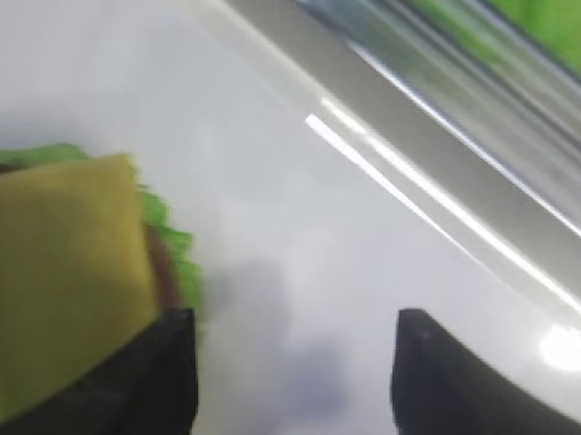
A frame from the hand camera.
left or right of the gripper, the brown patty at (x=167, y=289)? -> I'm going with left.
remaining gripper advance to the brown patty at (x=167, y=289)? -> 3.6 centimeters in the pointing direction.
